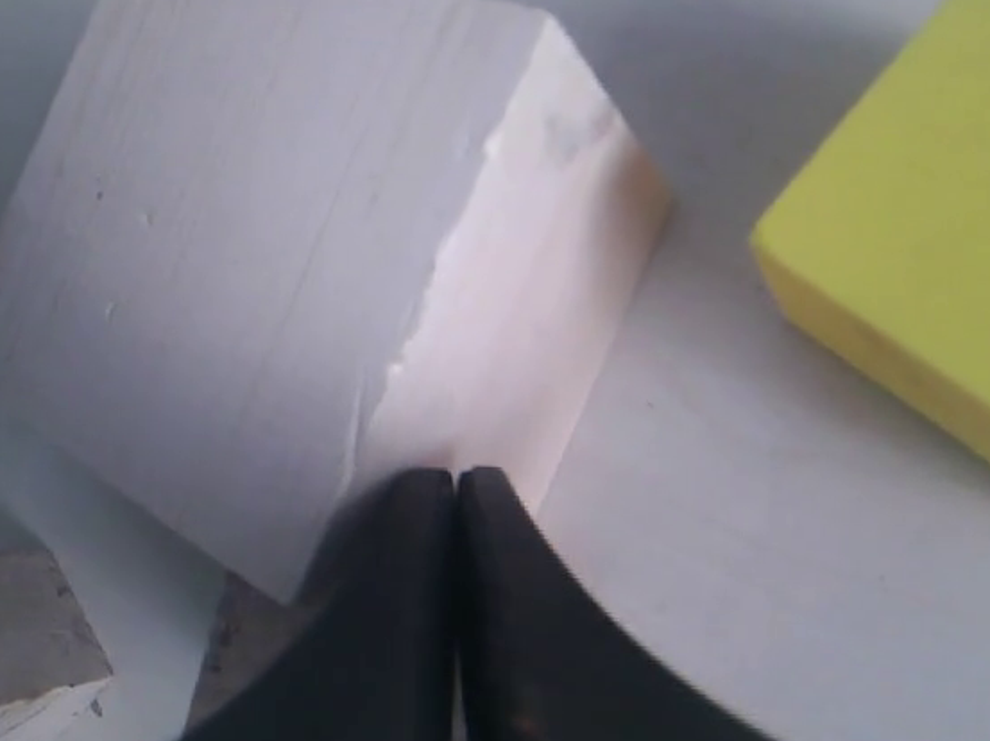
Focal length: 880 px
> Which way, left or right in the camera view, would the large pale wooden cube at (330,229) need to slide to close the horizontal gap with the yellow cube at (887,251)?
right
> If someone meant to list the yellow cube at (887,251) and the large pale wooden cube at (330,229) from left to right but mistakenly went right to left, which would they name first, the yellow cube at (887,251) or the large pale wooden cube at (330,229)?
the yellow cube
